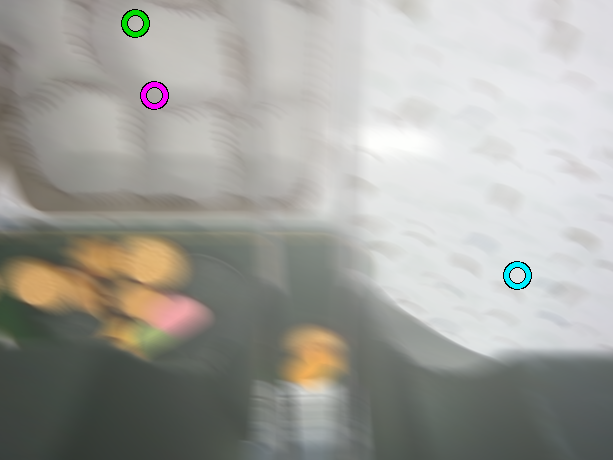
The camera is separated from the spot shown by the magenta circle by 23.4cm.
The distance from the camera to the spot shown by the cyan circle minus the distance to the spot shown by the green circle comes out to 14.4cm.
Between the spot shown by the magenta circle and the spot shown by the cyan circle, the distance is 34.7cm.
